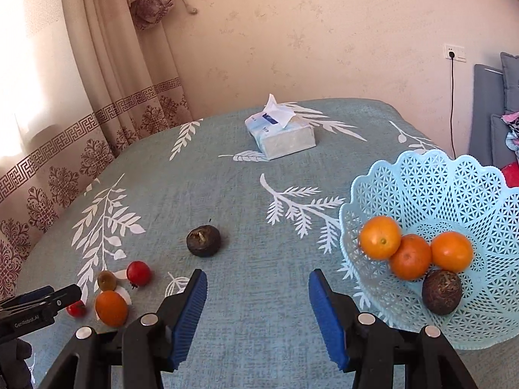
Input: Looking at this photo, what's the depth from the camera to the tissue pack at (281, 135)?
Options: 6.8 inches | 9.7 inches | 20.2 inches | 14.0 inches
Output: 14.0 inches
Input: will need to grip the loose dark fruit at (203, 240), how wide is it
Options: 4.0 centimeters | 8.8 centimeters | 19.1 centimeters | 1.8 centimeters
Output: 4.0 centimeters
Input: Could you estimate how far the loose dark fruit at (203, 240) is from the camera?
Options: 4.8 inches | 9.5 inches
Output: 9.5 inches
